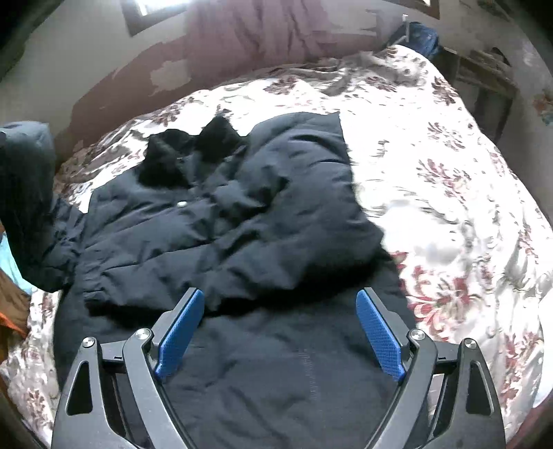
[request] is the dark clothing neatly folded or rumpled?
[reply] rumpled
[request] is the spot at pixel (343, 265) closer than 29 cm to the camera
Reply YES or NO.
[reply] YES
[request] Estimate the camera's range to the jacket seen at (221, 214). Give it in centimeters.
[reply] roughly 28.0 cm
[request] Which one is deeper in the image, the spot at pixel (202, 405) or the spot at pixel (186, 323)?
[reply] the spot at pixel (202, 405)
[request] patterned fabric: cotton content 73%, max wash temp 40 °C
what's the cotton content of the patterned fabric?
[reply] 73%
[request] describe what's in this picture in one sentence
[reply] A gripper with blue pads is held over dark clothing lying on a bed with a white and red floral cover.
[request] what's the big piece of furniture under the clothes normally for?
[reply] sleeping or resting
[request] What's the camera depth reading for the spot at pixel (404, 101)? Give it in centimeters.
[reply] roughly 56.0 cm
